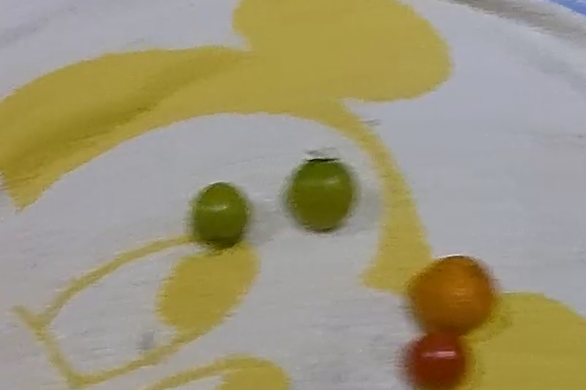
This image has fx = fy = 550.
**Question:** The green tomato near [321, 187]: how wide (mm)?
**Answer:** 34

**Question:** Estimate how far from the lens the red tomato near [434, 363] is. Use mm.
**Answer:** 234

